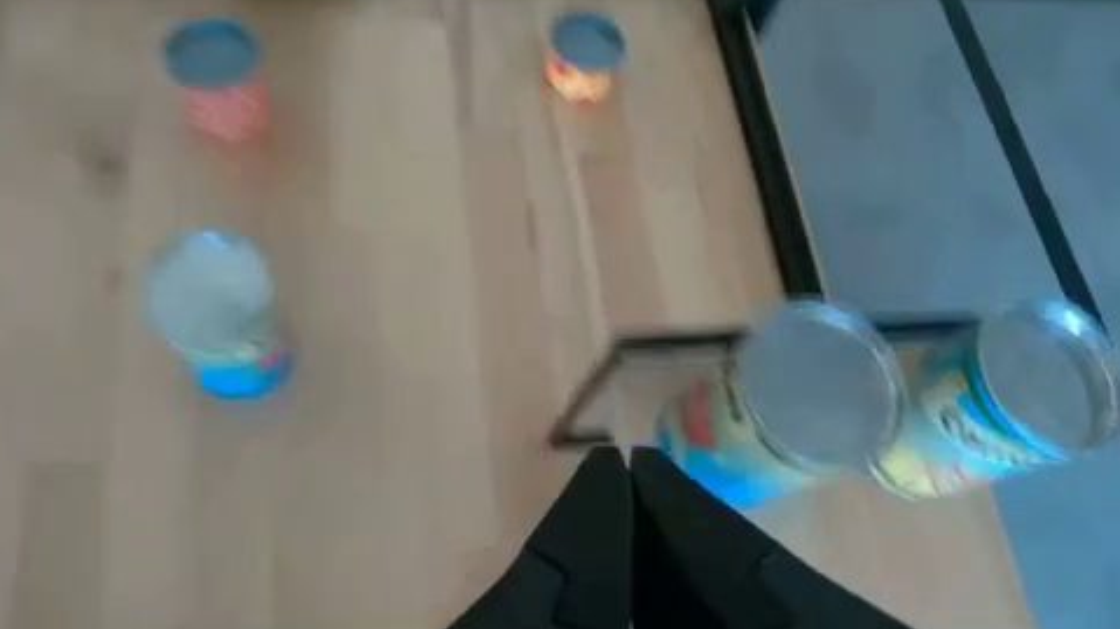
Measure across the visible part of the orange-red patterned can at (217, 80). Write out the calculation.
Physical span ≈ 8.2 cm
Opposite edges: (205, 19), (230, 140)
Span in pixels = √((230 − 205)² + (140 − 19)²) = 124 px
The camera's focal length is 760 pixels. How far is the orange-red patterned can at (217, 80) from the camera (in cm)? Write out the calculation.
Depth = focal length × physical span / span in pixels = 760 × 8.2 / 124 = 50.3 cm
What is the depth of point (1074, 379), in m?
0.314
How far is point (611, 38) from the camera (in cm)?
61.7
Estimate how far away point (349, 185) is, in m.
0.562
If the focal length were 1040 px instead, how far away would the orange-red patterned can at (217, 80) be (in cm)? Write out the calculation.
Depth = focal length × physical span / span in pixels = 1040 × 8.2 / 124 = 68.8 cm
